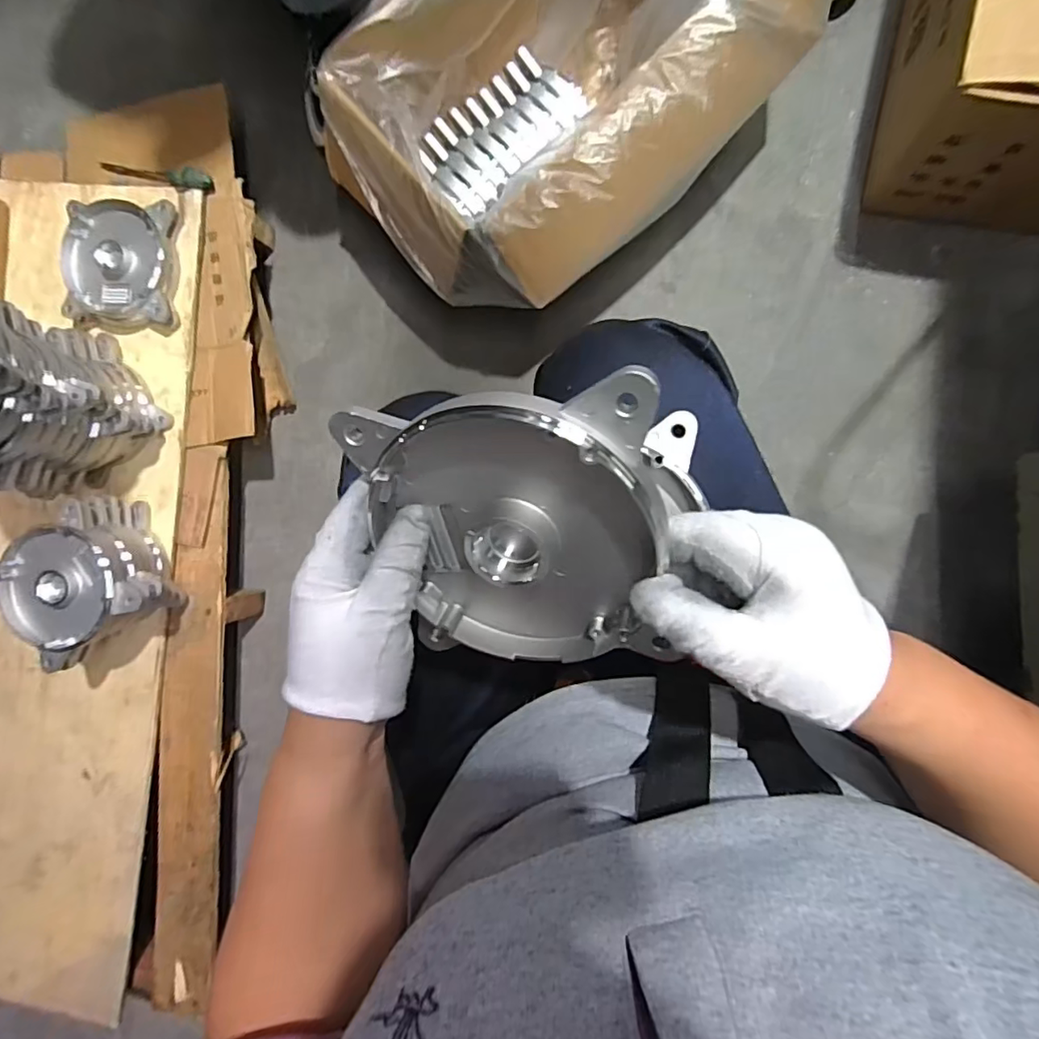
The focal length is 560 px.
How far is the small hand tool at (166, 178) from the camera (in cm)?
68.3
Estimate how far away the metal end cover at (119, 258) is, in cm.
68.0
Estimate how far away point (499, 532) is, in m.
0.251
